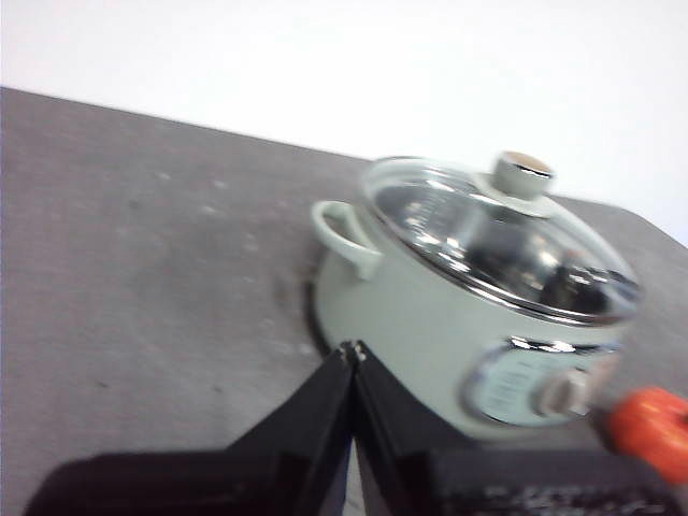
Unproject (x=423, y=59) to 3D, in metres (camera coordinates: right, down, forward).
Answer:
(0.120, -0.337, 0.828)

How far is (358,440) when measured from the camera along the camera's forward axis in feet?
0.36

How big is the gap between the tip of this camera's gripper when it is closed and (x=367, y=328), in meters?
0.22

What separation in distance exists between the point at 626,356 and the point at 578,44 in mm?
601

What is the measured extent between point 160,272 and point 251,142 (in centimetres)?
39.3

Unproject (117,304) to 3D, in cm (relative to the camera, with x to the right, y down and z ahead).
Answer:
(-18.5, 3.7, 38.9)

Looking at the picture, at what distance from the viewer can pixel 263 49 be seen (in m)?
0.74

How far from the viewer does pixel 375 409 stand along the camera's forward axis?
9.3 cm

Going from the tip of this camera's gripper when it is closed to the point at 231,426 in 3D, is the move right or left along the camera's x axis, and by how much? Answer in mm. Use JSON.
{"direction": "left", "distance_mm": 81}

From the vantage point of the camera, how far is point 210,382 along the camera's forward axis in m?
0.35

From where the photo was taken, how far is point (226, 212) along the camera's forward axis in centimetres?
57.0

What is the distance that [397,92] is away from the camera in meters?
0.85

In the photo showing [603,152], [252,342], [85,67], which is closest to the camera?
[252,342]

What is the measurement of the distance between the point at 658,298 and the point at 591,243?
0.38 metres

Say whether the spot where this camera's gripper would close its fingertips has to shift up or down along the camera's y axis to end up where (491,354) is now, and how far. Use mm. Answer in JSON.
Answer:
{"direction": "down", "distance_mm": 34}

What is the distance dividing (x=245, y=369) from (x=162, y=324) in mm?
76

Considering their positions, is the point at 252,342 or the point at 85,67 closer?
the point at 252,342

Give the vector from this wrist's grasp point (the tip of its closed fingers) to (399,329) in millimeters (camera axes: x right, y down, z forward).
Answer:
(33, 22, 203)

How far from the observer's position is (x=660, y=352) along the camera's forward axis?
1.959ft

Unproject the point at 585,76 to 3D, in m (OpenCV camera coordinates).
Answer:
(0.442, -0.345, 0.929)

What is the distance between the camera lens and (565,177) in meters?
1.07

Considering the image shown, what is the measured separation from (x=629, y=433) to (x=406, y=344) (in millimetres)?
229

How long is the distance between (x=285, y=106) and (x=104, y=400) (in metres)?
0.60

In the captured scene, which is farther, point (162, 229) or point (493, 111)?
point (493, 111)

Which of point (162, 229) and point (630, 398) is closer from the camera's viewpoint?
point (630, 398)

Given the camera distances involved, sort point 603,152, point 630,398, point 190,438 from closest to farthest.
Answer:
1. point 190,438
2. point 630,398
3. point 603,152

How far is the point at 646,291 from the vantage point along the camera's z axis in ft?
2.42
